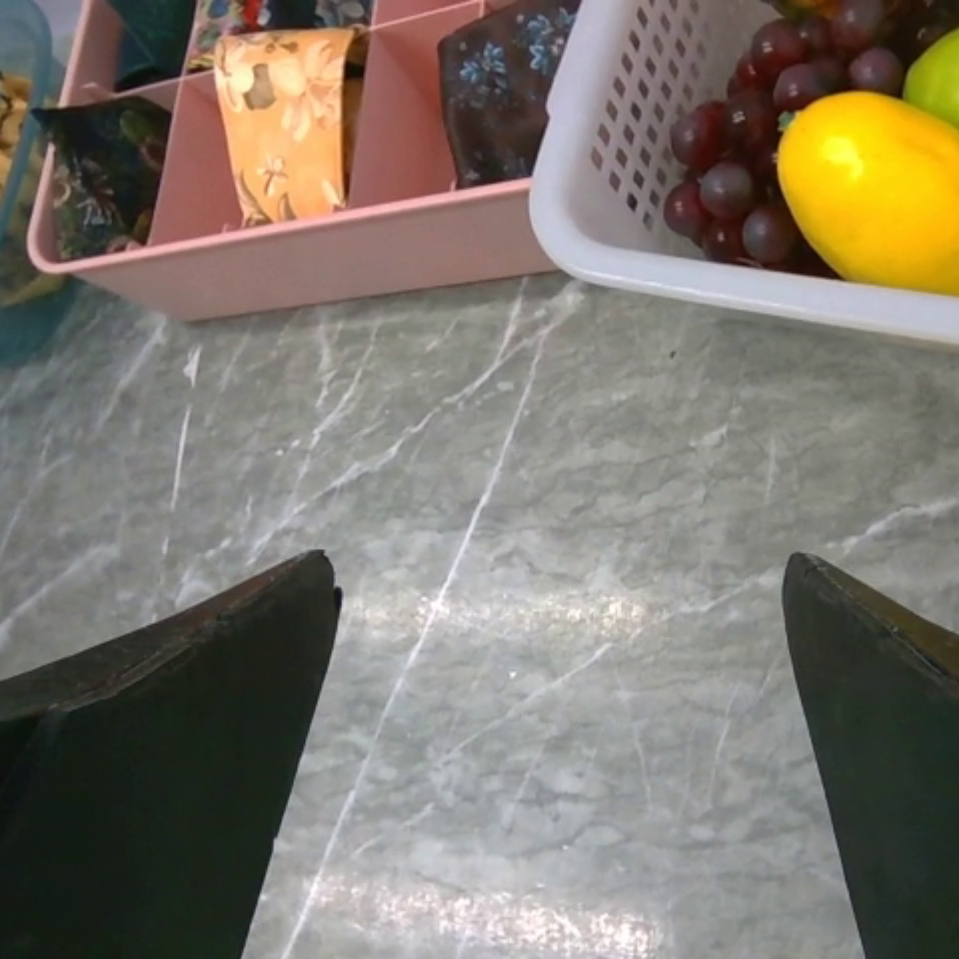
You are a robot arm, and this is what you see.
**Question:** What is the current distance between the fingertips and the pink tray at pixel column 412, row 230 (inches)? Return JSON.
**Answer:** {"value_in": 9.6}

